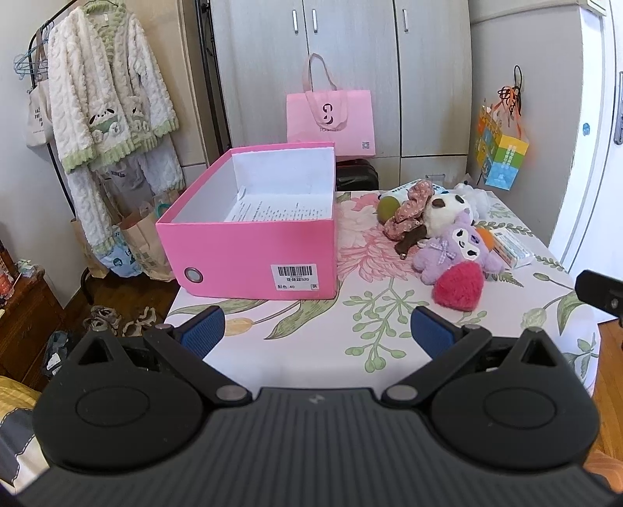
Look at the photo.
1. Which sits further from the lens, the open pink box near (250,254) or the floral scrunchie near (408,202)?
The floral scrunchie
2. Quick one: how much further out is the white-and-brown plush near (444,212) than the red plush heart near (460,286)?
Roughly 9.6 centimeters
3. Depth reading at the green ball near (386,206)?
Roughly 45.9 centimeters
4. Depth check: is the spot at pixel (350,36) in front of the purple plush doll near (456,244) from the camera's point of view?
No
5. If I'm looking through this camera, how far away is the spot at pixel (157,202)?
Roughly 110.6 centimeters
